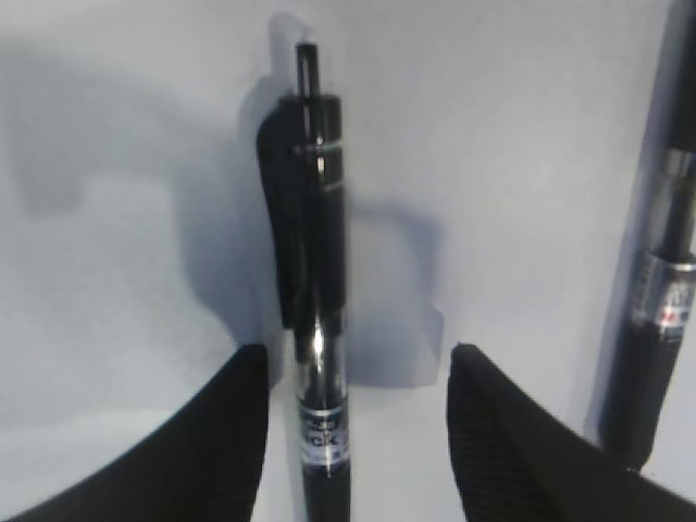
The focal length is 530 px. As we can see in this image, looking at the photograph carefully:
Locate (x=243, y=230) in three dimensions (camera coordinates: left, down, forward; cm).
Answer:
(2.2, -0.3, 11.0)

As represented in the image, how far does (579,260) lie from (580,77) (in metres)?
0.04

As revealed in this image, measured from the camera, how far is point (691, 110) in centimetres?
10.7

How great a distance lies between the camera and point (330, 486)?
12.7 cm

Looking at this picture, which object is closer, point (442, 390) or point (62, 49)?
point (62, 49)

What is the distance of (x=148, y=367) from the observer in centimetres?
11.9

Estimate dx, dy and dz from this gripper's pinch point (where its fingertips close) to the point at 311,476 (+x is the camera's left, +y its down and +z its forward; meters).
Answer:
(0.011, 0.023, 0.006)

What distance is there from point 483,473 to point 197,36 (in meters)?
0.09

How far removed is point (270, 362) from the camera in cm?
12.3

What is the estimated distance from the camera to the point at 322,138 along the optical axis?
9.7 cm

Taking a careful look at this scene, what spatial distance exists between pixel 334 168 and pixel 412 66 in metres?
0.03

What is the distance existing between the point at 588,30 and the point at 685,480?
135mm

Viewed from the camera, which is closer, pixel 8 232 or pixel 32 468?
pixel 8 232

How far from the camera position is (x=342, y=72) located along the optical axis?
0.331 ft

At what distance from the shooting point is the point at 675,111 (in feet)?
0.36

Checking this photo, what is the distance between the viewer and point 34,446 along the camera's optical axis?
122 mm

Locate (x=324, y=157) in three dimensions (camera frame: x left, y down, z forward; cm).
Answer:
(0.4, -1.6, 9.8)

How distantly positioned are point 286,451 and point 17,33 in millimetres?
105

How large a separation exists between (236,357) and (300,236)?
0.096 feet

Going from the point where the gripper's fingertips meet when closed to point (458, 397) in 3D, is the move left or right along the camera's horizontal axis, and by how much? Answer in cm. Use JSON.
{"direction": "right", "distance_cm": 2.0}

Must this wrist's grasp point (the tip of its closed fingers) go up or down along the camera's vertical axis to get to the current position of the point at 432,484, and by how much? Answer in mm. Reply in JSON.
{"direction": "down", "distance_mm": 33}

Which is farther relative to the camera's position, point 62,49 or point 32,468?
point 32,468

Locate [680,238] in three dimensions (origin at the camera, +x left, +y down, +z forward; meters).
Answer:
(-0.072, -0.001, 0.117)

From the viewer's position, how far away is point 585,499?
0.214 feet

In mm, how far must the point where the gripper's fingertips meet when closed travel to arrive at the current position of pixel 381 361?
10
